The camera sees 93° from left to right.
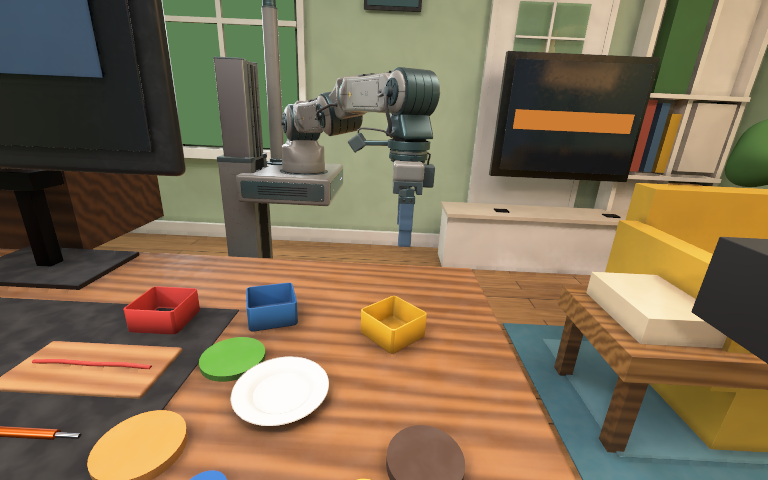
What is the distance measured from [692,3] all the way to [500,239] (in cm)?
198.6

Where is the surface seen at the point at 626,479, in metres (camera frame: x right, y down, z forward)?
(0.808, 0.798, 1.206)

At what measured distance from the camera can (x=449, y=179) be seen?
3081 millimetres

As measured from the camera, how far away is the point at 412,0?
259.9 centimetres

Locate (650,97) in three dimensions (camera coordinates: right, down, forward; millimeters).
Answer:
(1893, -1012, 2571)

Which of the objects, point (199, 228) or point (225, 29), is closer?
point (225, 29)

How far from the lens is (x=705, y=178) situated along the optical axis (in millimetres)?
2757

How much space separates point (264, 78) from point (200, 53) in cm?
50.3

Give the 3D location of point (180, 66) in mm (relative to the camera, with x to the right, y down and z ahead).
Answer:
(-1568, -1337, 2789)

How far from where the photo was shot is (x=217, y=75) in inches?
43.63

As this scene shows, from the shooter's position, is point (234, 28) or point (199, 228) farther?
point (199, 228)

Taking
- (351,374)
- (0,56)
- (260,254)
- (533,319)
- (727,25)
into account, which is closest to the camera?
(351,374)

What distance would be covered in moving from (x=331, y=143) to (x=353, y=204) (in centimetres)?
54.5

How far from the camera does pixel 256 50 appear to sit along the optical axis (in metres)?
2.738

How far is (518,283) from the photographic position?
2612mm

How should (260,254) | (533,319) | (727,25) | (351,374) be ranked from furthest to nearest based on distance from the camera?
(727,25), (533,319), (260,254), (351,374)

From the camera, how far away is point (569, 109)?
2.531m

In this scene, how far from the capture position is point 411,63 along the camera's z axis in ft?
9.144

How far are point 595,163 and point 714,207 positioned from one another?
1.057 metres

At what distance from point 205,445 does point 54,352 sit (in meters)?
0.343

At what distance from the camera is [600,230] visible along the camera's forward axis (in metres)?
2.682

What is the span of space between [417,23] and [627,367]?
259.3cm
